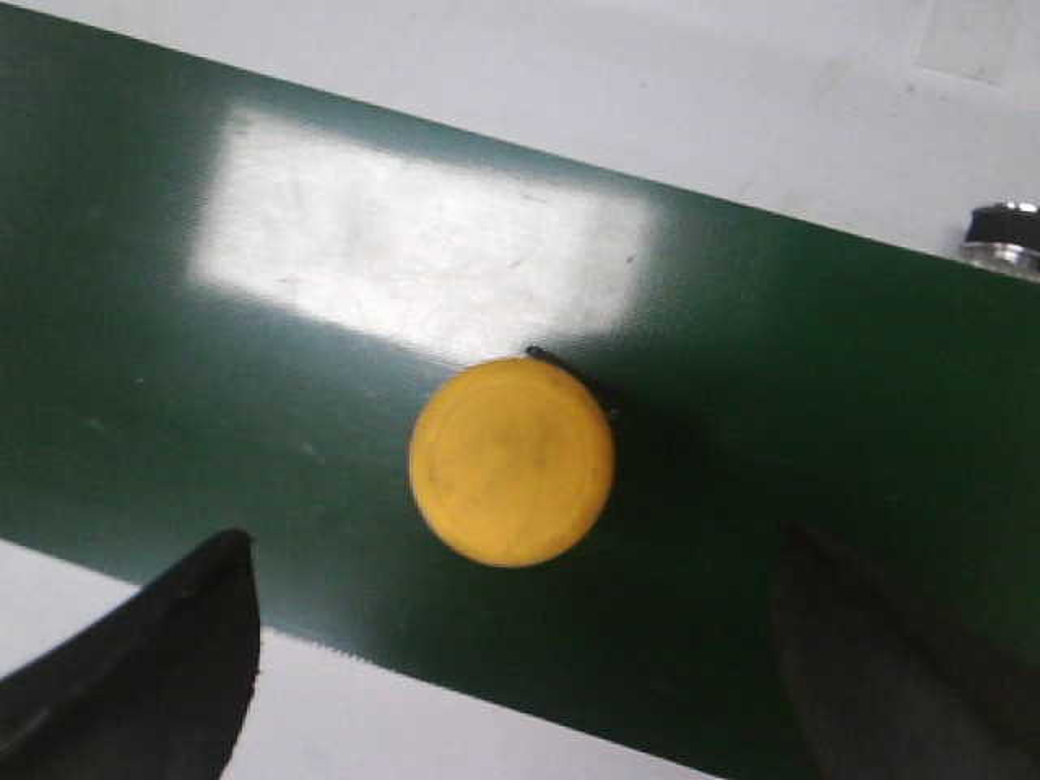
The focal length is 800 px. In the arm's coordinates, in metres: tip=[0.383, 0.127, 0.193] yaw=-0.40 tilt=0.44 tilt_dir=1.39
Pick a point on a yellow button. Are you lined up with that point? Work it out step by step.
Yellow button: at (511, 459)
Spot straight below the gripper: (550, 559)
Offset right in the picture ≈ -0.006 m
Offset up in the picture ≈ 0.018 m
Picture right, in the arm's axes = (cos(yaw), sin(yaw)) = (cos(-0.40), sin(-0.40)) = (0.921, -0.389)
Picture up, in the arm's axes = (-sin(yaw), cos(yaw)) = (0.389, 0.921)
Move = offset right × picture right + offset up × picture up = -0.006 × (0.921, -0.389) + 0.018 × (0.389, 0.921) = (0.001, 0.019) m
Target = tip + move = (0.383, 0.127) + (0.001, 0.019) = (0.384, 0.146) m
Length of the move = √(0.001² + 0.019²) = 0.019 m
Lined up (within 0.02 m)? 0.019 < 0.02, so yes
